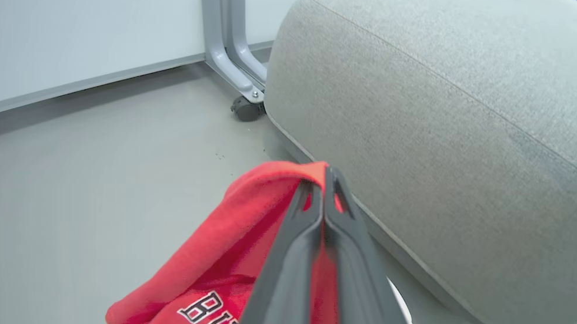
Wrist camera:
The distance between the camera and the spot at pixel (42, 2) comes out to four hundred sixty-one millimetres.
The spot at pixel (423, 53) has a depth from the camera of three hundred thirteen millimetres.
The range from the camera to the spot at pixel (27, 309) is three hundred eighty-three millimetres.
Measured from the camera, the spot at pixel (452, 74) is two hundred ninety-five millimetres away.
